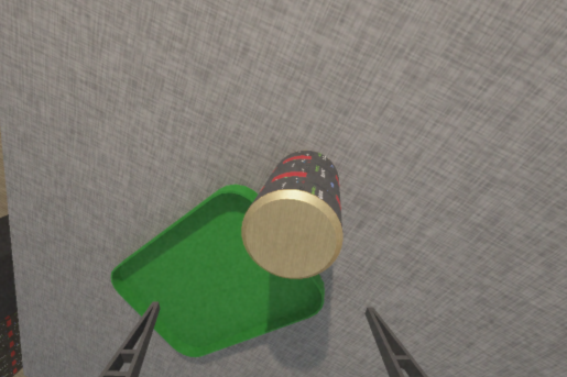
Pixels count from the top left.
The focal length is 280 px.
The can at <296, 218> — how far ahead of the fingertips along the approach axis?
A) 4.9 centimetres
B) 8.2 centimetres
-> A
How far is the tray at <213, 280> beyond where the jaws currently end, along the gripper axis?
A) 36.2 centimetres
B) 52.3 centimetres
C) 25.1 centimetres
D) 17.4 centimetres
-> D
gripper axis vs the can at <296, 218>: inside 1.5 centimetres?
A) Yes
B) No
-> B
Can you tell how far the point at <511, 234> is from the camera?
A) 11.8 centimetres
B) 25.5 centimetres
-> B
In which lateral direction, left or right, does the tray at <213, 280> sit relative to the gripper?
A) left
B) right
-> A
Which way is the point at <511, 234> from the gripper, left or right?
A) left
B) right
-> B
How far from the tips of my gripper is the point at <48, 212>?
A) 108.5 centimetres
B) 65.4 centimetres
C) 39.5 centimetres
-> C
